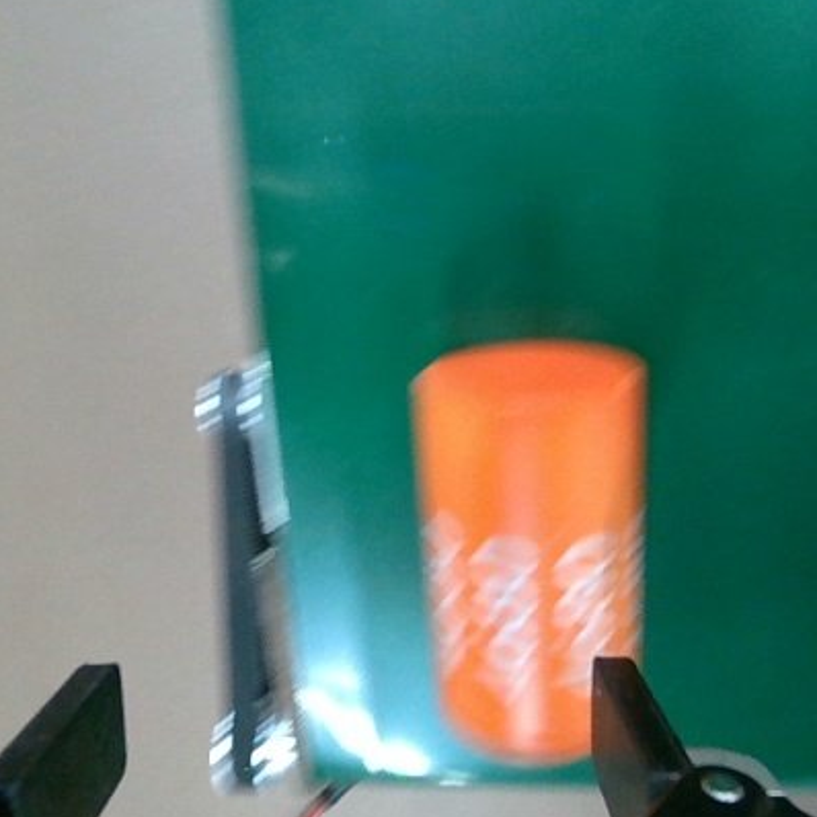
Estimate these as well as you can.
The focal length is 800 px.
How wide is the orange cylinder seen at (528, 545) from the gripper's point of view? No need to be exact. 0.05 m.
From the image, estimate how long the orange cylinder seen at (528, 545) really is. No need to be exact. 0.10 m.
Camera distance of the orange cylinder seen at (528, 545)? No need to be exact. 0.17 m.
